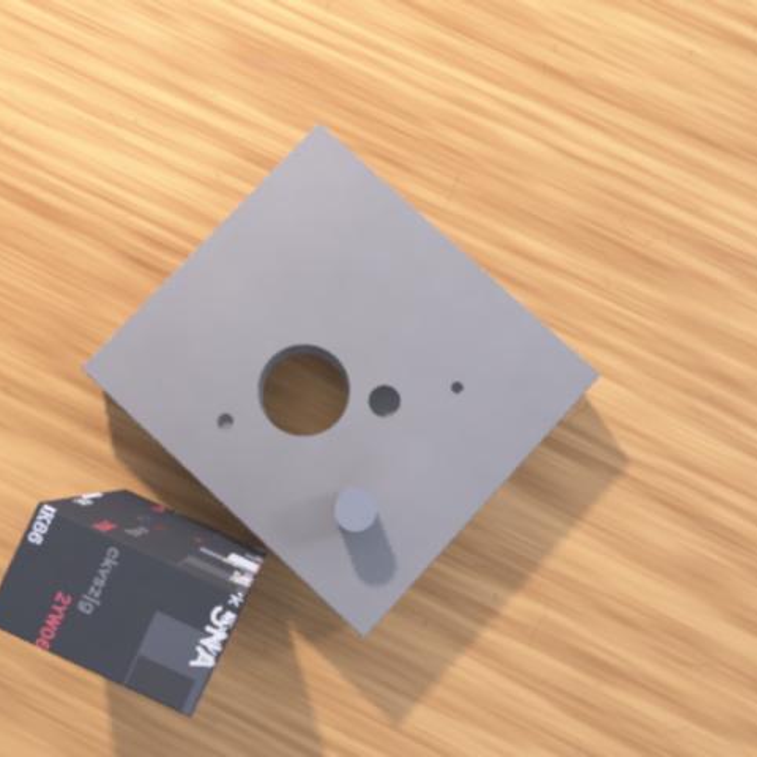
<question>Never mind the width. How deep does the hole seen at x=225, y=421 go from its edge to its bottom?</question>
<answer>About 3 mm</answer>
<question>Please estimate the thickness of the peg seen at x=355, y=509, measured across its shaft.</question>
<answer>About 19 mm</answer>
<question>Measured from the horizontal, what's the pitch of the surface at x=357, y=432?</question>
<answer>About 0°</answer>
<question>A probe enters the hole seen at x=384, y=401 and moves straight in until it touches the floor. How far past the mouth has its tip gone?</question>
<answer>About 10 mm</answer>
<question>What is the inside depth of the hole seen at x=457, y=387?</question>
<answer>About 4 mm</answer>
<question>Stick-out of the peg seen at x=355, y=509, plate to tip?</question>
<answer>About 18 mm</answer>
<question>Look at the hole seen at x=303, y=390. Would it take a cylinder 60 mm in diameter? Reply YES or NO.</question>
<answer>NO</answer>
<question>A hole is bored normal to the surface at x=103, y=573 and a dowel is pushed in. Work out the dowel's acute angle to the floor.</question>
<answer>About 90°</answer>
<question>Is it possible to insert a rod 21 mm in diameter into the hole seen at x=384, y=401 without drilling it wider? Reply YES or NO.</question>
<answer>NO</answer>
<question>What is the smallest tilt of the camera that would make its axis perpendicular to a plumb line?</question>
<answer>About 83°</answer>
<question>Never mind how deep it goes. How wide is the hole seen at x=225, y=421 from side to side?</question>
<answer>About 8 mm</answer>
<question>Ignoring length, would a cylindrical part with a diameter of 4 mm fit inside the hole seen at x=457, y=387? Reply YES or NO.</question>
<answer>YES</answer>
